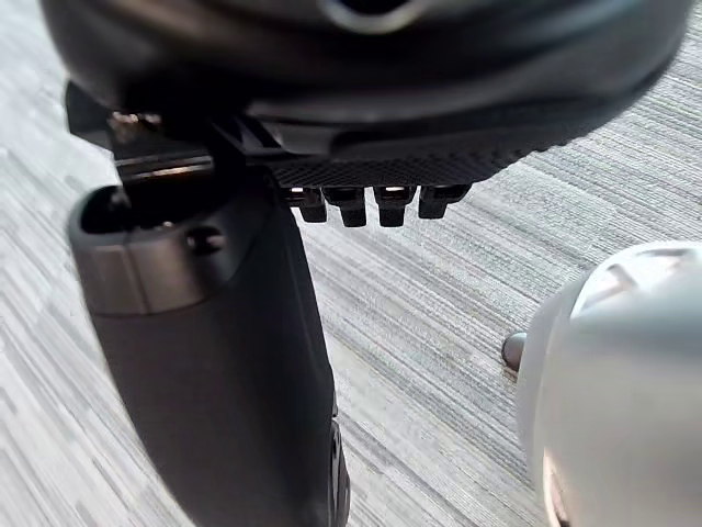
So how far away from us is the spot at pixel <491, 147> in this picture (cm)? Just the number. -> 6.6
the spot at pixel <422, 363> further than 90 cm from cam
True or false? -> false
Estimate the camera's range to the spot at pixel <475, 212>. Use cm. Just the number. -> 64.2
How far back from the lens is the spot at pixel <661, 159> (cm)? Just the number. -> 55.5
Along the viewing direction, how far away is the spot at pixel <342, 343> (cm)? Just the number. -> 69.2
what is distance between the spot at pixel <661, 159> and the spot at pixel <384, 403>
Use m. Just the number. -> 0.642
